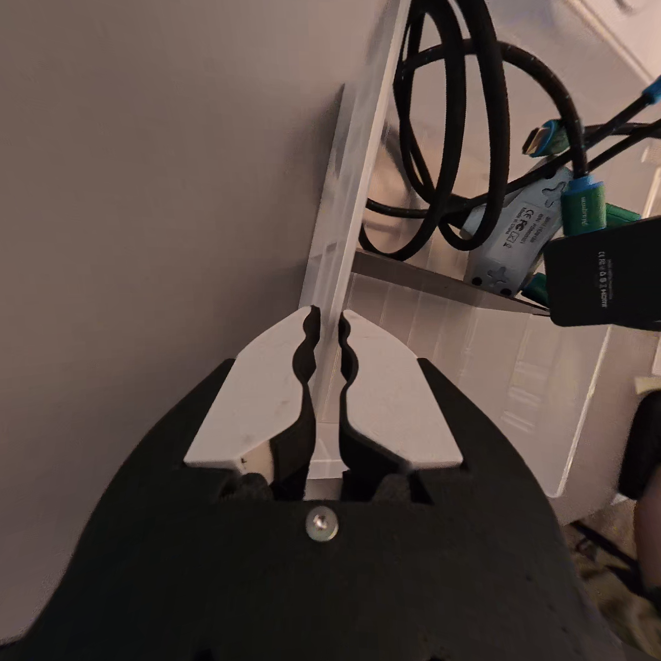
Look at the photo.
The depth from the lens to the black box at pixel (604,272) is 0.145 metres.
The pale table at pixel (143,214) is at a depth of 0.172 metres.
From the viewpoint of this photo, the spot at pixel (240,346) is 0.206 metres away.
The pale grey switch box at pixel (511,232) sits 0.183 metres from the camera.
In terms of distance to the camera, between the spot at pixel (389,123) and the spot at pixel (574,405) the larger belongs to the spot at pixel (574,405).
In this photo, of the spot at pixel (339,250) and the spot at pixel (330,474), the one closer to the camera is the spot at pixel (339,250).
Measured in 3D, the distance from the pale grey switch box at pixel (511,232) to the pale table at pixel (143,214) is 0.236 metres.
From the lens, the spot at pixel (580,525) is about 0.830 metres away.
